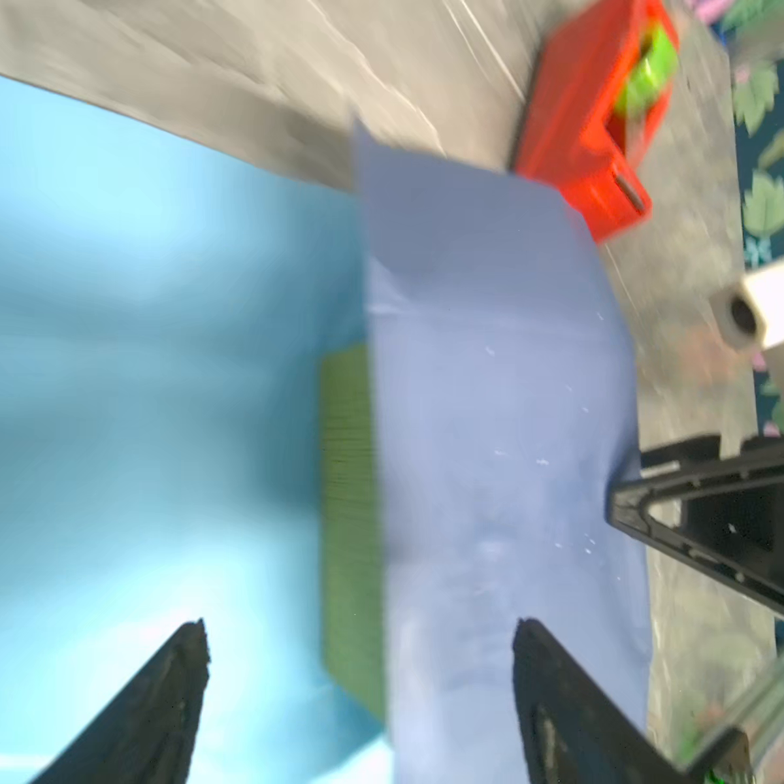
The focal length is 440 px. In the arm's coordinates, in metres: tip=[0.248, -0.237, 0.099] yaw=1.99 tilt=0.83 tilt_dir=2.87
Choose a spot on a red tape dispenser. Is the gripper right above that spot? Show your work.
Red tape dispenser: at (609, 58)
Spot straight below the gripper: (226, 568)
Gap right in the image ≈ 0.191 m
Gap up in the image ≈ 0.252 m
Image right, in the arm's axes = (cos(yaw), sin(yaw)) = (cos(1.99), sin(1.99)) = (-0.407, 0.913)
Image up, in the arm's axes = (-sin(yaw), cos(yaw)) = (-0.913, -0.407)
Move = gap right × image right + gap up × image up = 0.191 × (-0.407, 0.913) + 0.252 × (-0.913, -0.407) = (-0.308, 0.072) m
Target = tip + move = (0.248, -0.237) + (-0.308, 0.072) = (-0.060, -0.165) m
Length of the move = √((-0.308)² + 0.072²) = 0.316 m
Lined up (within 0.02 m)? 0.316 ≥ 0.02, so no
